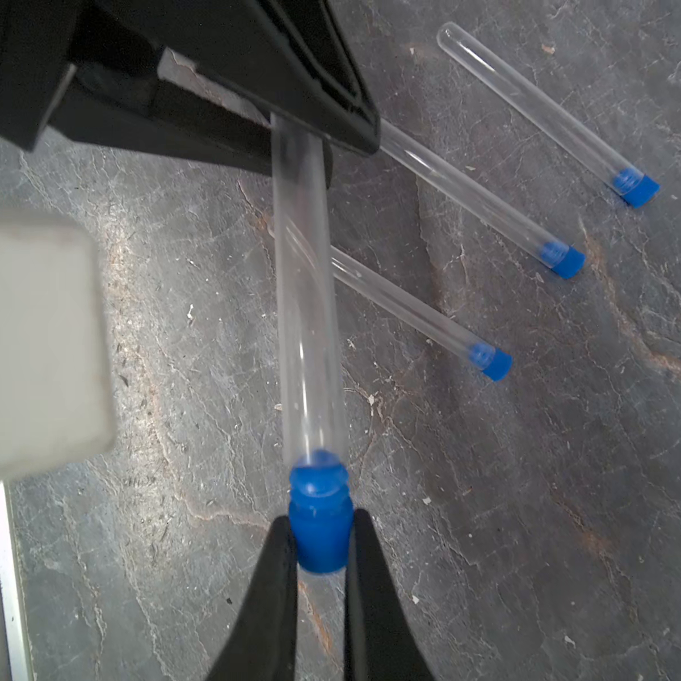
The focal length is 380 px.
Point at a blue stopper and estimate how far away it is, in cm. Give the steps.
Pixel: (322, 509)
Endpoints: (289, 517), (353, 507)
Apparent span = sqrt((353 - 289)**2 + (517 - 507)**2) = 65 px
Actual span ~ 1.5 cm
Depth = focal length * actual span / apparent span = 380 * 1.5 / 65 = 8.8 cm
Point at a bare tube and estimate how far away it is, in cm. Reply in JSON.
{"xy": [356, 275], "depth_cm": 23.4}
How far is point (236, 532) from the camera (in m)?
0.221
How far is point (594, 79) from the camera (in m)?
0.252
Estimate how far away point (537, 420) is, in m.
0.234
